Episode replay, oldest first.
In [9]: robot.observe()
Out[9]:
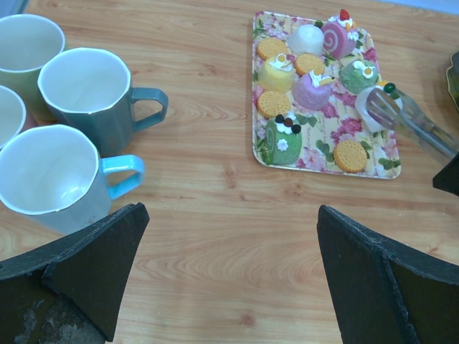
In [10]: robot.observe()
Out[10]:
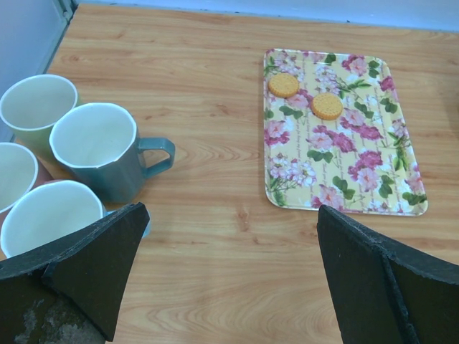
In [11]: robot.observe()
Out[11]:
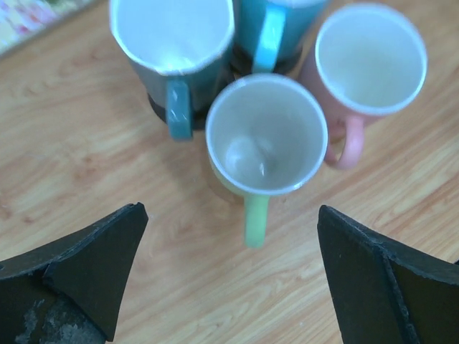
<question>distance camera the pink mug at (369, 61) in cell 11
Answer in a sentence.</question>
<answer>The pink mug at (369, 61) in cell 11 sits about 0.259m away.</answer>
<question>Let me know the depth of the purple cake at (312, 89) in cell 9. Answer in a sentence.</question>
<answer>The purple cake at (312, 89) in cell 9 sits about 0.444m away.</answer>
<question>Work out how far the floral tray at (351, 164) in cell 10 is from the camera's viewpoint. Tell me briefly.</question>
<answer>Roughly 0.434m.</answer>
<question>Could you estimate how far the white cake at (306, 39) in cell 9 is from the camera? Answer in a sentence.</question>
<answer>The camera is 0.493m from the white cake at (306, 39) in cell 9.</answer>
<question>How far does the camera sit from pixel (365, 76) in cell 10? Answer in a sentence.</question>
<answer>I'd estimate 0.526m.</answer>
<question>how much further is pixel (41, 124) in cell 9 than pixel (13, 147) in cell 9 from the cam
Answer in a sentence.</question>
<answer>Pixel (41, 124) in cell 9 is 0.114m farther back.</answer>
